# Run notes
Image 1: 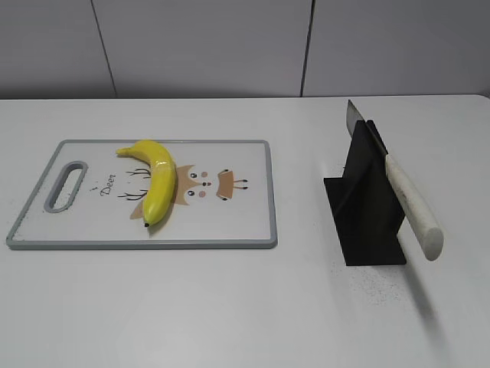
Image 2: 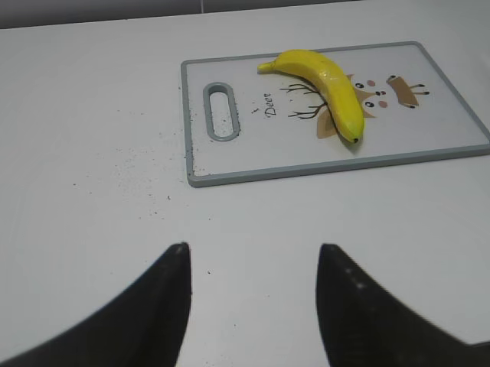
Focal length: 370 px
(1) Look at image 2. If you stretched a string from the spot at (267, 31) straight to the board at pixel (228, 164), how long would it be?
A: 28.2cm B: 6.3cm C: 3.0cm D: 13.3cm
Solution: A
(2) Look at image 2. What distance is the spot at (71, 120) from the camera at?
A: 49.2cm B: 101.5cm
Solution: A
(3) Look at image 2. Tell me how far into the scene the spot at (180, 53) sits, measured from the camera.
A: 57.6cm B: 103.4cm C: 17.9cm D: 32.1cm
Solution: A
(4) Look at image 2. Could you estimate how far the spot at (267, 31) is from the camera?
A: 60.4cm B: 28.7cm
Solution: A
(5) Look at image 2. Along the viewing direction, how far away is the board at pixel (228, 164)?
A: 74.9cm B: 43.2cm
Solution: B
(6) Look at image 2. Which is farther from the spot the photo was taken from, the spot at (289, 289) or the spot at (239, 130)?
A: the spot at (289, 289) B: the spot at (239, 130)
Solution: B
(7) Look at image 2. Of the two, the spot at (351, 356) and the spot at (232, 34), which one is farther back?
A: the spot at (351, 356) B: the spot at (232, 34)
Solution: B
